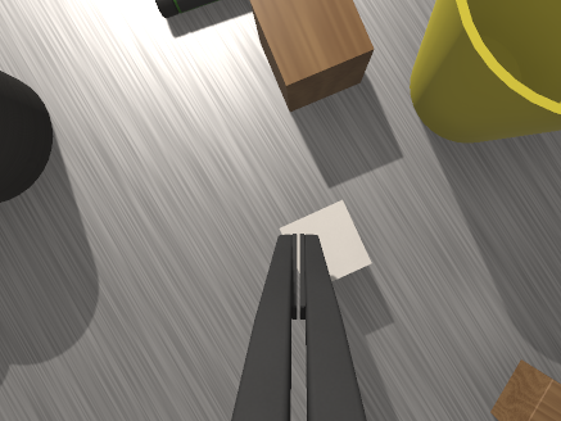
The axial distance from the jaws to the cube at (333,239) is 0.011 meters.
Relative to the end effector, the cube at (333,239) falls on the right.
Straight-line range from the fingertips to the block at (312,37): 0.089 meters.
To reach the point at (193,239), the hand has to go left.
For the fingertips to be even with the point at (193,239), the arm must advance 0.034 meters.
